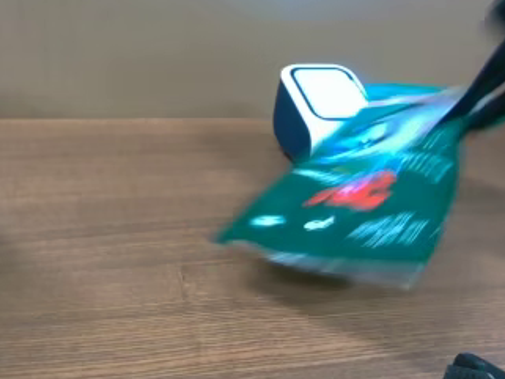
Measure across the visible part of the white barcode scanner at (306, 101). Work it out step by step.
Actual span ≈ 9.9 cm
Edges: (273, 129), (346, 69)
Apparent span = √((346 - 273)² + (129 - 69)²) = 94 px
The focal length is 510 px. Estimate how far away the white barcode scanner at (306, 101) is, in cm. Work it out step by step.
Depth = focal length · actual span / apparent span = 510 · 9.9 / 94 = 53.7 cm
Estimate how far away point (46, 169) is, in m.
0.492
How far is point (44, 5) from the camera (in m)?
0.529
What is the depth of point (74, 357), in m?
0.303
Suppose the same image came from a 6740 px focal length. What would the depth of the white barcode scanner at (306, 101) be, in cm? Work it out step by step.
Depth = focal length · actual span / apparent span = 6740 · 9.9 / 94 = 709.9 cm
